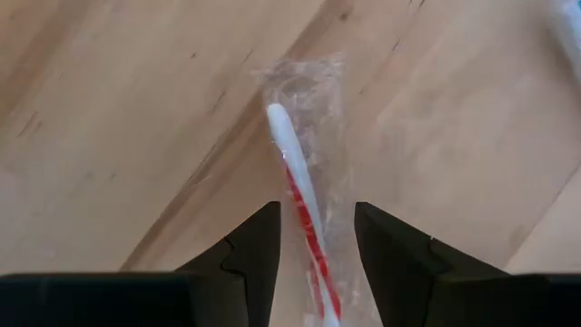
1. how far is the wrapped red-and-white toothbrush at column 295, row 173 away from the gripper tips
0.019 m
